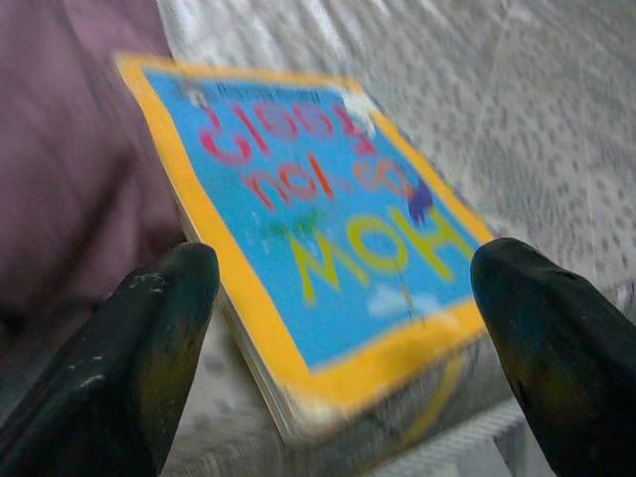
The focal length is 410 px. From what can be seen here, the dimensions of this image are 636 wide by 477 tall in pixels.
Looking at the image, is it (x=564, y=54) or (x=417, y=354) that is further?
(x=564, y=54)

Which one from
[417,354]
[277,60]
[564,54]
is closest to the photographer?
[417,354]

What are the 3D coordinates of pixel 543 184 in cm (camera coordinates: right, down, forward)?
(14.8, -3.6, 26.7)

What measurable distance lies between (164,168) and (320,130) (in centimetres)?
8.9

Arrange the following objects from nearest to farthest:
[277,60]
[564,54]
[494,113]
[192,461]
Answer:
[192,461] → [277,60] → [494,113] → [564,54]

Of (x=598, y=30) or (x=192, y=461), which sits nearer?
(x=192, y=461)

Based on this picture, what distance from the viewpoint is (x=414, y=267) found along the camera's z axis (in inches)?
6.62

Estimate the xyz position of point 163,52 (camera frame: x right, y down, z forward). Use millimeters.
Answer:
(-84, -100, 216)

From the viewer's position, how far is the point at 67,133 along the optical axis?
0.298 ft

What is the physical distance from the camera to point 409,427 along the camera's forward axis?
148 mm

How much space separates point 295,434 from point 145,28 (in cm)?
21.7

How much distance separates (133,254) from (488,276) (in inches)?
3.65

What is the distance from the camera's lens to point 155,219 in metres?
0.127

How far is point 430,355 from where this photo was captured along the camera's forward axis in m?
0.145

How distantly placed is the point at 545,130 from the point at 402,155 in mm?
159

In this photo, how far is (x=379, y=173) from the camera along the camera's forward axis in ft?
0.669

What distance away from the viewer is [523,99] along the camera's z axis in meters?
0.331

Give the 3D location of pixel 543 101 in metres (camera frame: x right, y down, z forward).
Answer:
(0.189, -0.116, 0.341)

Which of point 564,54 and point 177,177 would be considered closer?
point 177,177

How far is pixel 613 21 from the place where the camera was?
1.857ft

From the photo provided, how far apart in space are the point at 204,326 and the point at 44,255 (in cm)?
3.8

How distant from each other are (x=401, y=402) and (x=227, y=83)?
168 millimetres

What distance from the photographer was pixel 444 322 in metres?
0.156
